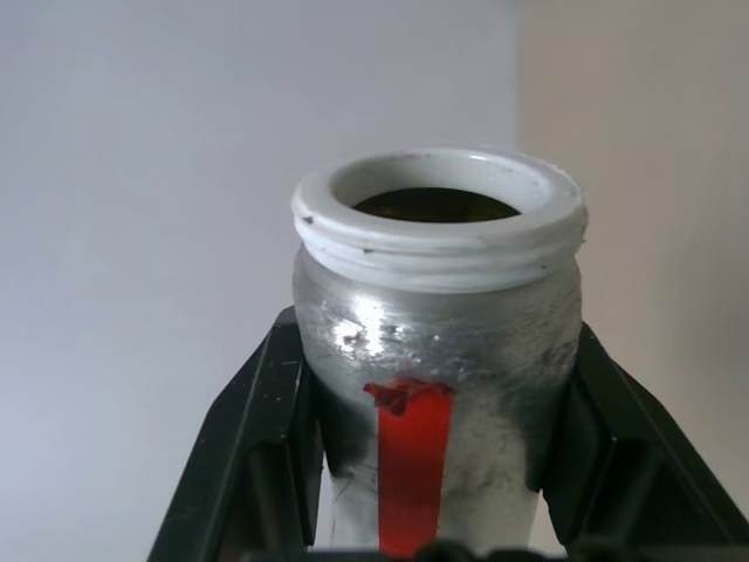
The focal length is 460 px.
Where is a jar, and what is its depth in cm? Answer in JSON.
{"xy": [438, 275], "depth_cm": 5.4}
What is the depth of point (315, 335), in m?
0.064
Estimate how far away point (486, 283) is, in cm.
5.4
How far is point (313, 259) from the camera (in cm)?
6.3
